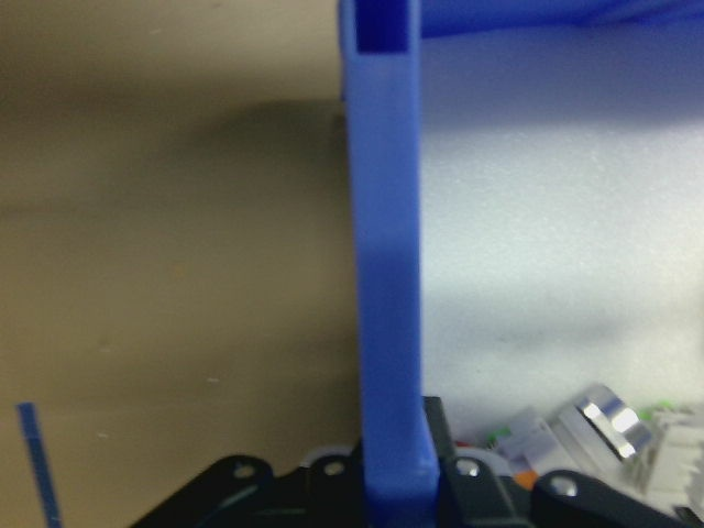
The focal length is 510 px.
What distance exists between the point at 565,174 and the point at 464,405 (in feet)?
0.35

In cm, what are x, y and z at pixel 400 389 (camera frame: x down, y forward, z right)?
(2.4, 9.9, 0.9)

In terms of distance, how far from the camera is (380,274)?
9.2 cm

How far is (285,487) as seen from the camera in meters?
0.10

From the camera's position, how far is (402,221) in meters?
0.09

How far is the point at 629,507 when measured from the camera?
0.10m

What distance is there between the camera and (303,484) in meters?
0.11

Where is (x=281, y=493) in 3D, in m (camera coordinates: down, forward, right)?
(0.047, 0.104, -0.015)

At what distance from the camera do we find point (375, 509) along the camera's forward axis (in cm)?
10.4

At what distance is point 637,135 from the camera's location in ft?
0.66

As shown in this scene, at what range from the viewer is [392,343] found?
96mm

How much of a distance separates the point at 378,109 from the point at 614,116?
15.7 cm

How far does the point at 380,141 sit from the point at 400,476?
0.07 metres

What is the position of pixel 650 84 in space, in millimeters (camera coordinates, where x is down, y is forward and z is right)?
(-70, 198, 114)

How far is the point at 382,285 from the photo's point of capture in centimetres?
9.3
